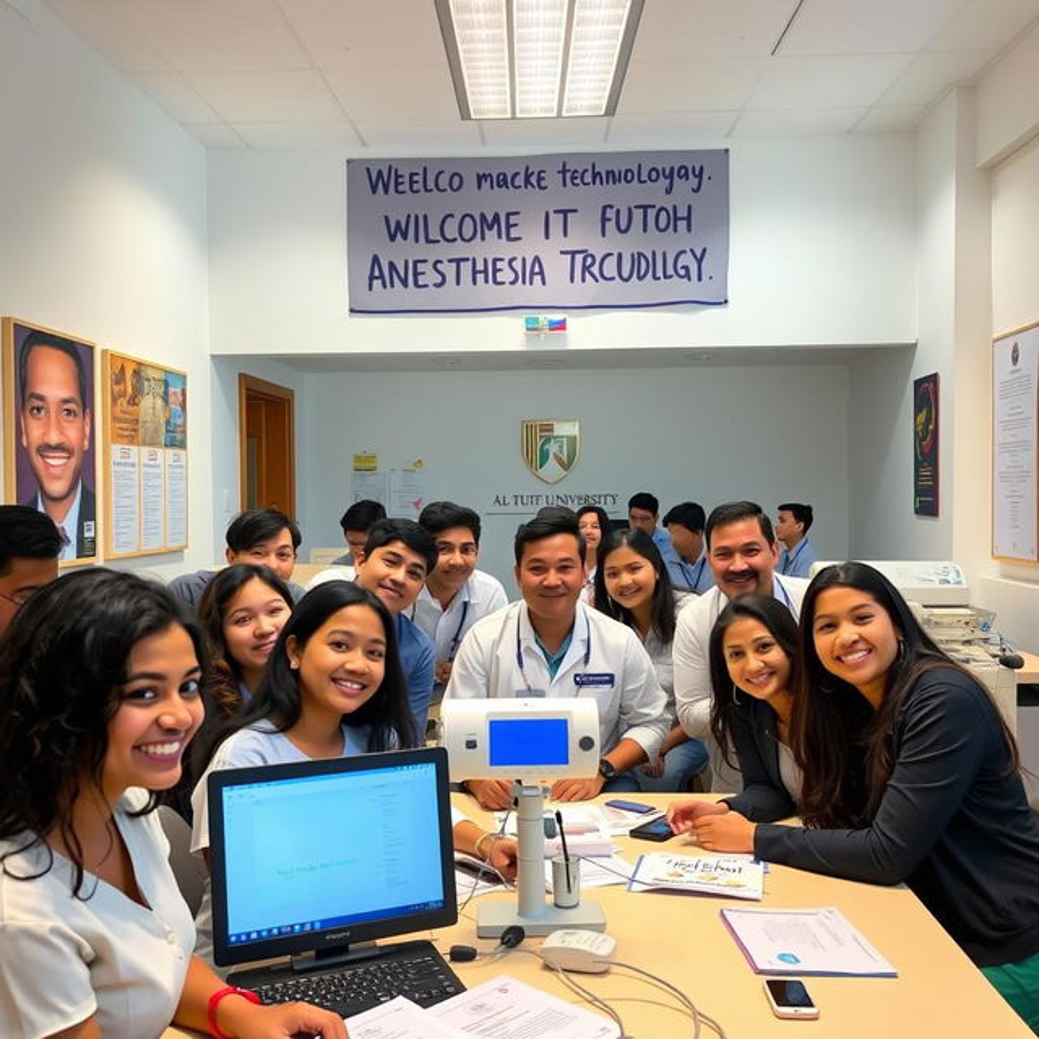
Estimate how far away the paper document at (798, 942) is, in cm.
152.0
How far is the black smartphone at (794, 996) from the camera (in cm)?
134.1
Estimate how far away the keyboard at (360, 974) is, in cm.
138.2
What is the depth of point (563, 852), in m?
1.645
